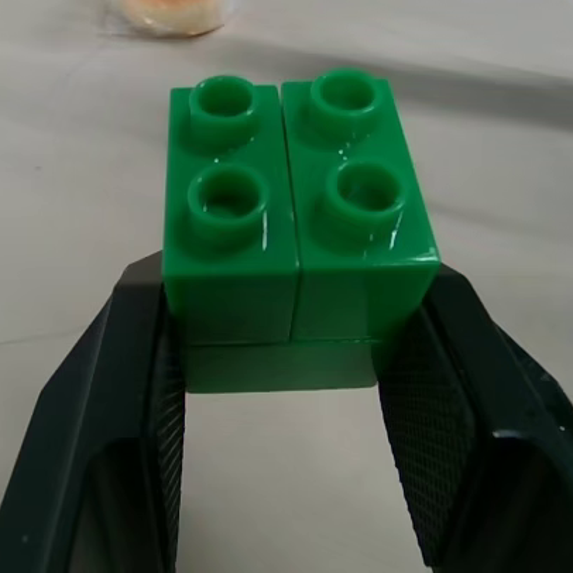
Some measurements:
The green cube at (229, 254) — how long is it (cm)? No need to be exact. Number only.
4
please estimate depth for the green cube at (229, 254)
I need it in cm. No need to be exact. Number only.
7
